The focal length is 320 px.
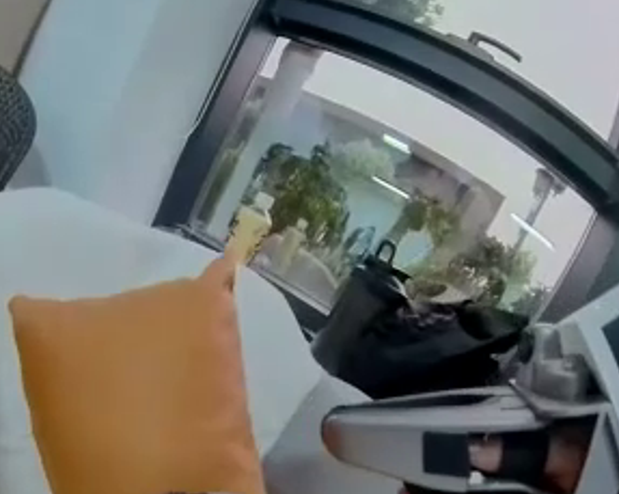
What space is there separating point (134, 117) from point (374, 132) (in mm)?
557

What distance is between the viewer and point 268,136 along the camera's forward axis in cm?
89.2

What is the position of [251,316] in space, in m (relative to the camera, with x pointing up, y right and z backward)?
(-0.074, -0.061, -0.349)

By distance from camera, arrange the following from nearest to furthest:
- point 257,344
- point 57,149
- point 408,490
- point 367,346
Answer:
1. point 408,490
2. point 257,344
3. point 367,346
4. point 57,149

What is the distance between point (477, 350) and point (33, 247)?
54.0 centimetres

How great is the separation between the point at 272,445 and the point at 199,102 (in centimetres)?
70.8

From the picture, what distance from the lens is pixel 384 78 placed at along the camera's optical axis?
0.84 m

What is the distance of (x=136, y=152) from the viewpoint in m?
0.59

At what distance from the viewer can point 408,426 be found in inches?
5.40

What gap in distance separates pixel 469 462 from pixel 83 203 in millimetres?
377

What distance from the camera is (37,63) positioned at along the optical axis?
53.9 centimetres

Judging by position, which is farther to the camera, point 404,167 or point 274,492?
point 404,167

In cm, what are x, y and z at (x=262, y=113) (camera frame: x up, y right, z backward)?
(35.9, -11.0, -88.9)

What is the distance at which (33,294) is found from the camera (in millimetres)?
211

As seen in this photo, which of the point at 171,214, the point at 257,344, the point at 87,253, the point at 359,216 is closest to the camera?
the point at 87,253

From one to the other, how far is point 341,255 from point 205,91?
0.51 meters

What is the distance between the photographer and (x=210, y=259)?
1.176ft

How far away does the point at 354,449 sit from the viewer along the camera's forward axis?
0.15m

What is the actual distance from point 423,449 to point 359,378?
12.29 inches

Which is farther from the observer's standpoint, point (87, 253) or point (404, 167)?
point (404, 167)

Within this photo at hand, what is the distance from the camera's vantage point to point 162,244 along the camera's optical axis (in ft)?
1.10

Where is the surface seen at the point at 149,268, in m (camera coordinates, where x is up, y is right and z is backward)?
(-0.017, -0.162, -0.311)

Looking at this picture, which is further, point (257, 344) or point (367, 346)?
point (367, 346)
